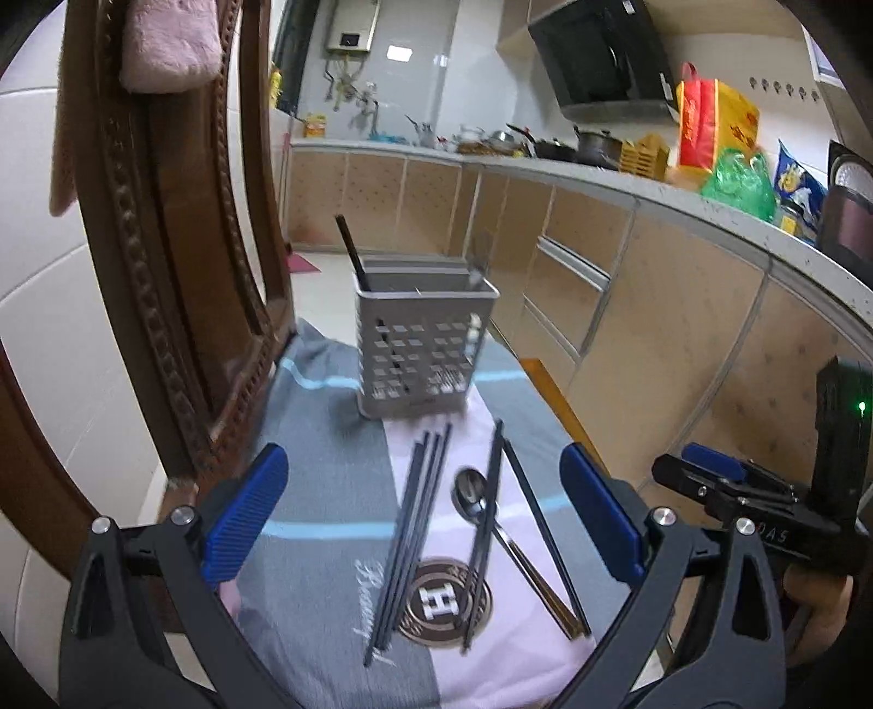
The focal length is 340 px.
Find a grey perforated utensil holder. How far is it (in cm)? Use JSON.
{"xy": [417, 349], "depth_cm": 34.5}
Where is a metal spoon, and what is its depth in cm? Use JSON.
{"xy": [474, 499], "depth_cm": 28.9}
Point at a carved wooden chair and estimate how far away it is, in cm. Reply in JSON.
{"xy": [163, 245], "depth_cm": 15.1}
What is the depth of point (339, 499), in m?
0.283
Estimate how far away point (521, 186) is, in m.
1.219
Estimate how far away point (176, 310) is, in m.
0.170
